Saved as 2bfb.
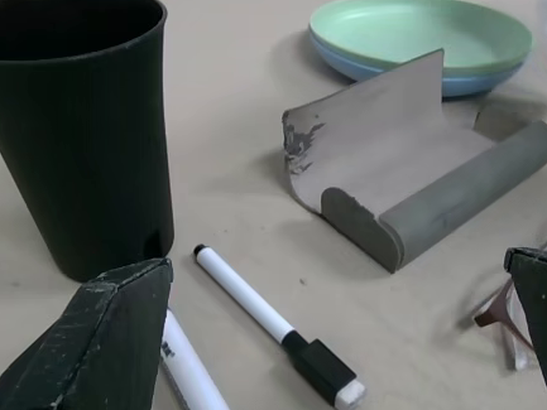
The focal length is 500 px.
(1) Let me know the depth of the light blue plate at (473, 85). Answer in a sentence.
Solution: That's 35.6 centimeters.
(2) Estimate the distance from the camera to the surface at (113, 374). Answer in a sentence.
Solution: I'd estimate 7.2 centimeters.
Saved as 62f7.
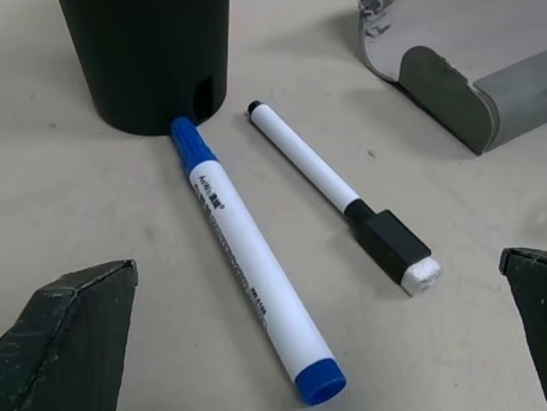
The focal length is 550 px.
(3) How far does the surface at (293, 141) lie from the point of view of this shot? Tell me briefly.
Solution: Close to 20.3 centimeters.
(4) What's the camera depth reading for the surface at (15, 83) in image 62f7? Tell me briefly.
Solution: Estimated at 23.1 centimeters.
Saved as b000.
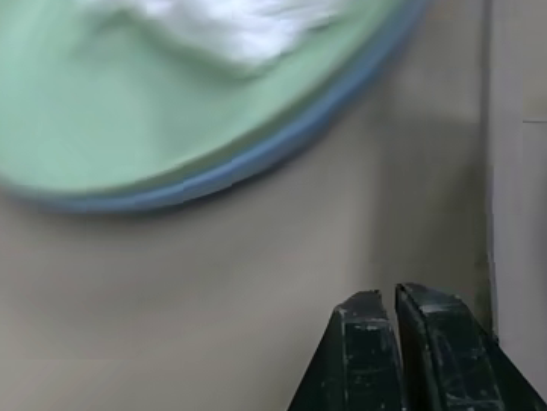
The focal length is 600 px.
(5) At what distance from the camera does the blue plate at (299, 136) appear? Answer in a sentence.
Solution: I'd estimate 17.6 centimeters.
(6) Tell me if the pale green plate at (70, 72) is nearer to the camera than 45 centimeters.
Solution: Yes.
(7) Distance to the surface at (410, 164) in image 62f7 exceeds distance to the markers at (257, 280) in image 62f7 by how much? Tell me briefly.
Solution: 5.0 centimeters.
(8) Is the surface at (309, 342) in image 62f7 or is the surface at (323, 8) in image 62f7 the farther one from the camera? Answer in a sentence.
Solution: The surface at (323, 8) in image 62f7, it's more distant.
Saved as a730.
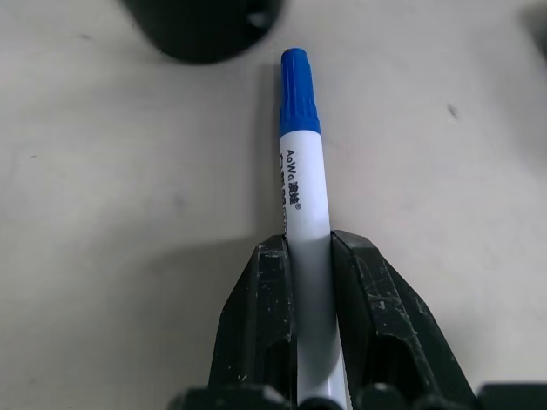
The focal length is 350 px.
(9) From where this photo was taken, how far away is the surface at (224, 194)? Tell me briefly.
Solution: Roughly 12.0 centimeters from the viewpoint.
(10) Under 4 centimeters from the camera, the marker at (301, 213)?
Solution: No.
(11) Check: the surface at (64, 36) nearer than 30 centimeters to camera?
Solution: Yes.
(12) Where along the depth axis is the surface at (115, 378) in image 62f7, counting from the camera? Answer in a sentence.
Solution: I'd say 9.1 centimeters.
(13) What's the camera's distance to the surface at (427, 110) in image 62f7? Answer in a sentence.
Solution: It's about 23.0 centimeters away.
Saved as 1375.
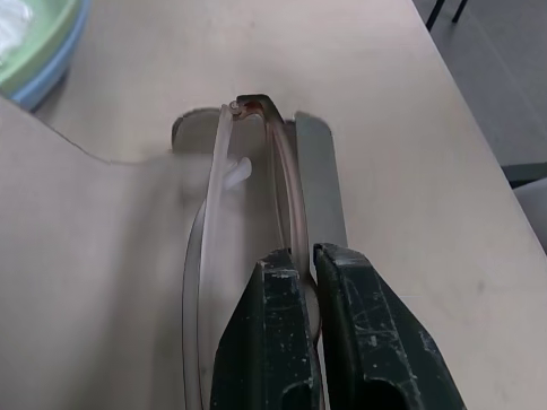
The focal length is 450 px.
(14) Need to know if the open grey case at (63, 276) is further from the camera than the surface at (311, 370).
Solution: Yes.
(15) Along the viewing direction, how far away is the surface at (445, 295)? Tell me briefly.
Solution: Depth: 15.2 centimeters.
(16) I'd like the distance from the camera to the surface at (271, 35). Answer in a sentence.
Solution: The depth is 20.8 centimeters.
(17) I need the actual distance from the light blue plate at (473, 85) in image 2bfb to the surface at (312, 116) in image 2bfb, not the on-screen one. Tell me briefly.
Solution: Best guess: 15.3 centimeters.
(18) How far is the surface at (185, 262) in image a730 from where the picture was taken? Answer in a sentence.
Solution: I'd say 11.5 centimeters.
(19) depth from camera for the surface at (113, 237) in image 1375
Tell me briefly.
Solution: Around 14.6 centimeters.
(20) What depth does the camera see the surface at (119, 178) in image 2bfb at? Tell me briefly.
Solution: Maybe 19.3 centimeters.
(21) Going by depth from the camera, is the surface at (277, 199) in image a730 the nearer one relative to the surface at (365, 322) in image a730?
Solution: No.
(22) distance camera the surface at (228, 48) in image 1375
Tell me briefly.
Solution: Looks like 20.0 centimeters.
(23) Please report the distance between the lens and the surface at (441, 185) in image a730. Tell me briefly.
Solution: Somewhere near 11.9 centimeters.
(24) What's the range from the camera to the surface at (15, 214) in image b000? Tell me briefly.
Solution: Maybe 22.2 centimeters.
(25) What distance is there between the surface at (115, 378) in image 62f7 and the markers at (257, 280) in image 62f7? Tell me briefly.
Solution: approx 7.0 centimeters
